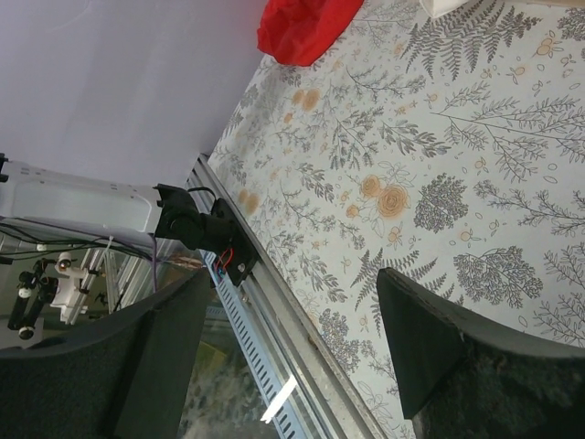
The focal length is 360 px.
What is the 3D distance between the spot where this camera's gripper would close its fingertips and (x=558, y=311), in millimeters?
241

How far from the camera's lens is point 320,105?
0.562 meters

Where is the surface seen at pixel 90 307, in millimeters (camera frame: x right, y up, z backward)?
(-785, -321, -1353)

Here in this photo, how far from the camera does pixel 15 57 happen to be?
621 millimetres

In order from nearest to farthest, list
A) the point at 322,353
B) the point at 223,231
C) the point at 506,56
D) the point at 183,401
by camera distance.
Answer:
the point at 183,401, the point at 506,56, the point at 322,353, the point at 223,231

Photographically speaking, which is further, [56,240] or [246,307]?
[56,240]

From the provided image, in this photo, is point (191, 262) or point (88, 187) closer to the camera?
point (88, 187)

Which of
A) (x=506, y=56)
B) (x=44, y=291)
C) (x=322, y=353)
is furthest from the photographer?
(x=44, y=291)

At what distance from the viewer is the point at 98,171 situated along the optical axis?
0.783 meters

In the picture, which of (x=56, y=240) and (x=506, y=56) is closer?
(x=506, y=56)

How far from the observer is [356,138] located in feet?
1.585

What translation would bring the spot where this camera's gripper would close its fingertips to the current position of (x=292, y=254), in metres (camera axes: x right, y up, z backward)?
(-0.005, -0.026, -0.371)

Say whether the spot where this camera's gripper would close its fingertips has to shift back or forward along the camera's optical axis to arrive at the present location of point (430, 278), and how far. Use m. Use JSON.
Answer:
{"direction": "forward", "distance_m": 0.206}

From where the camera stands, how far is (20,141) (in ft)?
2.254

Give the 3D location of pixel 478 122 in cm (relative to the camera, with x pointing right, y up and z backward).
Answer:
(18.5, 10.3, -36.0)

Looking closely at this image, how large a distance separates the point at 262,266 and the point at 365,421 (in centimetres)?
27.1

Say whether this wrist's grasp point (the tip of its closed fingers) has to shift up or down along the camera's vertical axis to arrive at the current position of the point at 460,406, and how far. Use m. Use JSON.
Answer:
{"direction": "down", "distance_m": 0.020}

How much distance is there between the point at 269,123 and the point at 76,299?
3.641 feet

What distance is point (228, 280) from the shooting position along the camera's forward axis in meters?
0.625

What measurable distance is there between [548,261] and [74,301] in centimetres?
148.3

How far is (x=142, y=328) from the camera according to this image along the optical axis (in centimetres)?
8.4

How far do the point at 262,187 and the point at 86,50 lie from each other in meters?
0.426

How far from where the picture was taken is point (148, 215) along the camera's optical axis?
1.730 ft

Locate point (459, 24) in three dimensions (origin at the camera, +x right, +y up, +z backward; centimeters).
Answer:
(18.9, 23.0, -40.9)

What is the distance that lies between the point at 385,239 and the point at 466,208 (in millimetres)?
95

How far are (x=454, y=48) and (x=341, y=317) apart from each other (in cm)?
33.8

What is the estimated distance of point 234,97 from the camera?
2.735ft
